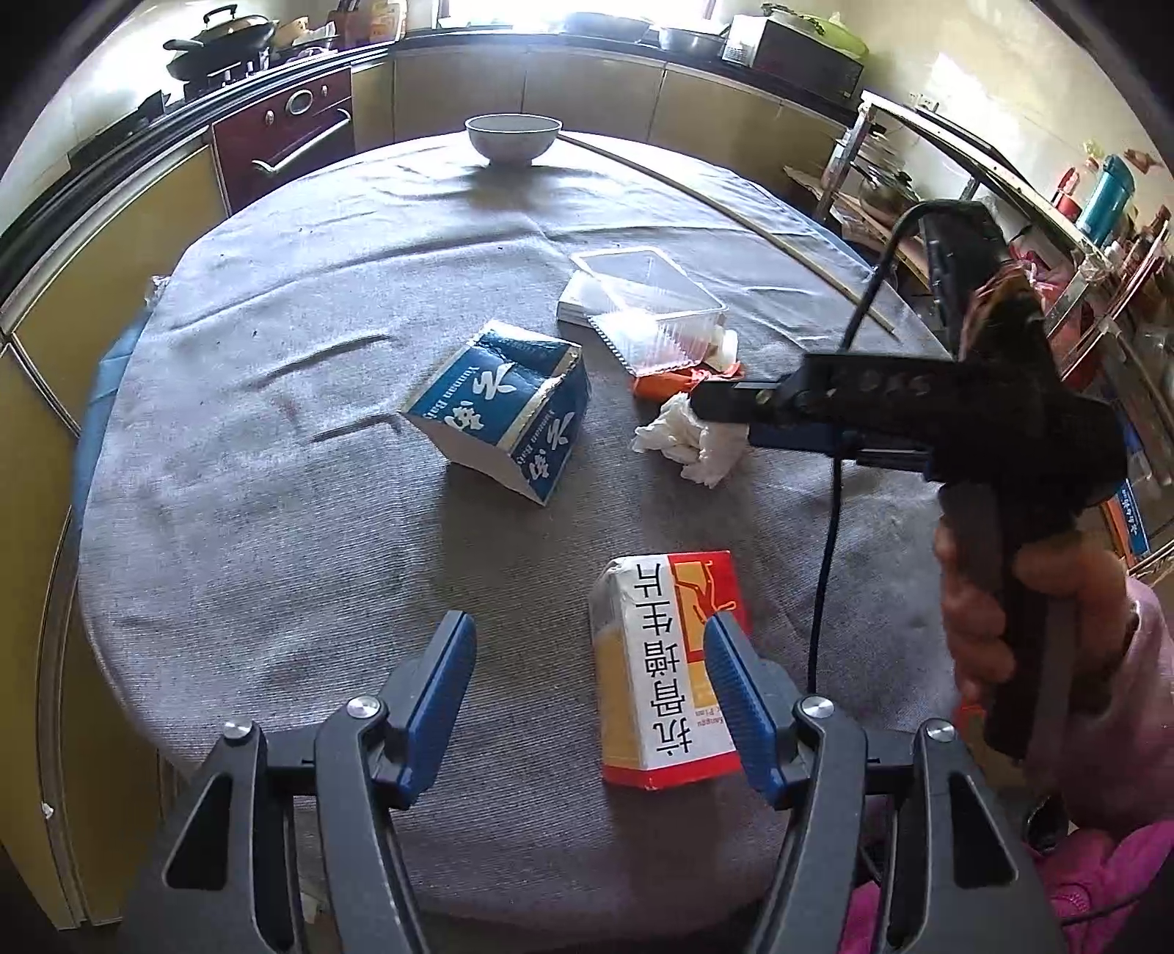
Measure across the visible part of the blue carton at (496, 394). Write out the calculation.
Physical size ≈ 7.3 cm
Edges: (444, 369), (576, 434)
Size in pixels = sqrt((576 - 444)^2 + (434 - 369)^2) = 147 px
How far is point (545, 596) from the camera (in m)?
0.195
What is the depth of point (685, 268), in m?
0.349
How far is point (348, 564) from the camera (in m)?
0.186
